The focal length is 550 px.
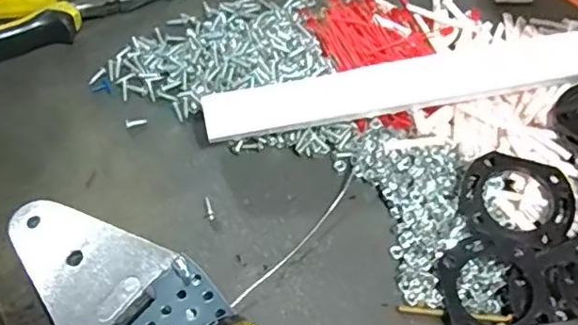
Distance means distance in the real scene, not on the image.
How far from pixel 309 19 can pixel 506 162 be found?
156 mm

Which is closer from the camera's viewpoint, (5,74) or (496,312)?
(496,312)

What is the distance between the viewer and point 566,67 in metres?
0.33

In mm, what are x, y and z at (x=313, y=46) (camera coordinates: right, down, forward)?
(14, -71, 361)

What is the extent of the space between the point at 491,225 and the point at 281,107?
0.13 metres

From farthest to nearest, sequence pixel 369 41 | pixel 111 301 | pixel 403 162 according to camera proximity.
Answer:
pixel 369 41, pixel 403 162, pixel 111 301

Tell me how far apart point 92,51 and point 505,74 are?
25.0cm

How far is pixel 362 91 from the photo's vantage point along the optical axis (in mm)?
319

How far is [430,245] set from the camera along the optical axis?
0.30m

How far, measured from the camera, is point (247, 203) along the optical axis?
31.1cm

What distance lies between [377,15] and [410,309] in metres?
0.19

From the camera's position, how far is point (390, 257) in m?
0.30

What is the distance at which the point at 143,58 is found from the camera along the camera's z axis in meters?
0.36

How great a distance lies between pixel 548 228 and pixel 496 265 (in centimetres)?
3.5

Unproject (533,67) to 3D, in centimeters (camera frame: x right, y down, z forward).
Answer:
(13.4, -5.0, 33.0)

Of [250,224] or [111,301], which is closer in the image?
[111,301]

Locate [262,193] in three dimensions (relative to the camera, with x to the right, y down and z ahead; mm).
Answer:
(-16, 19, 315)

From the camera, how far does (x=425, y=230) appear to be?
0.995ft

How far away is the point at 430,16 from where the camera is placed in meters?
0.40

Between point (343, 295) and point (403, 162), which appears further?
point (403, 162)

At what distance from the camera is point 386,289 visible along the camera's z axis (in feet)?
0.94

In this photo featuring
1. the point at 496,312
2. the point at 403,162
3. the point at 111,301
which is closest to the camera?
the point at 111,301

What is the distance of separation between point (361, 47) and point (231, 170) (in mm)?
113
